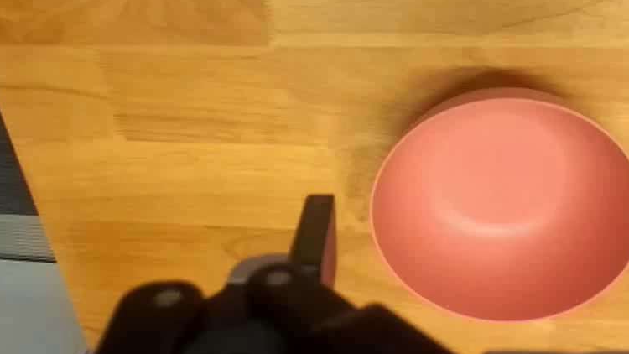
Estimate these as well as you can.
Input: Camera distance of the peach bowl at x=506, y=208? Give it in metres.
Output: 0.444 m.
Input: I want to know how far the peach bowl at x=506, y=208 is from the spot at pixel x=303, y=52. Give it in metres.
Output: 0.186 m.
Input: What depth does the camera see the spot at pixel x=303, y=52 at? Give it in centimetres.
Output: 41.7 cm.
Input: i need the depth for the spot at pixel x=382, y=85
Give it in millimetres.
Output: 416 mm.
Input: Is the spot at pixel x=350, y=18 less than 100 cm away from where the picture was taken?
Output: Yes.
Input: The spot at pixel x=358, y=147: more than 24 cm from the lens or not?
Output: Yes.
